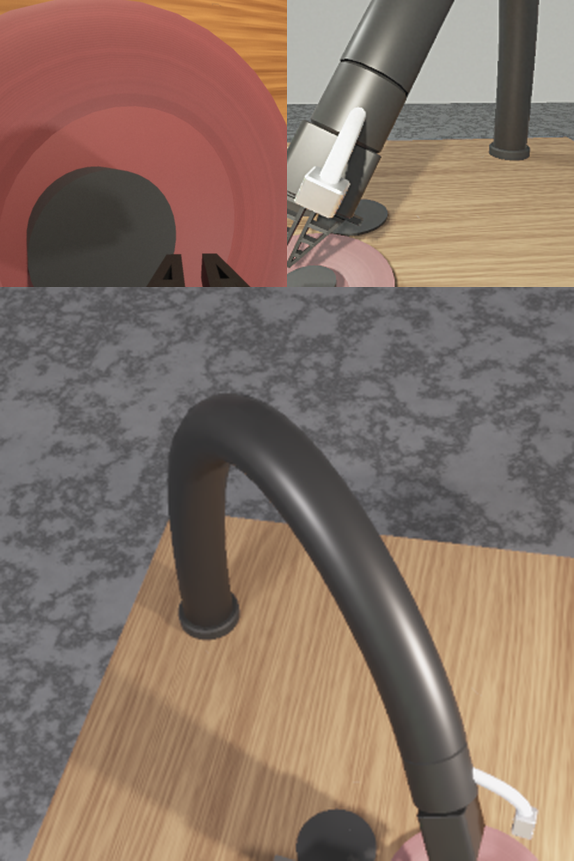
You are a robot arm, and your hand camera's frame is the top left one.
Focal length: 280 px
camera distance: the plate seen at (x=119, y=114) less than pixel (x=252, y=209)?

yes

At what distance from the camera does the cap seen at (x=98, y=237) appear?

roughly 9.7 centimeters

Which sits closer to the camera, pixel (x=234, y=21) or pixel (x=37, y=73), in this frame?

pixel (x=37, y=73)

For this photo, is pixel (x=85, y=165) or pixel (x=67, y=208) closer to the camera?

pixel (x=67, y=208)

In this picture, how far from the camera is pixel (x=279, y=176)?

roughly 15.5 centimeters

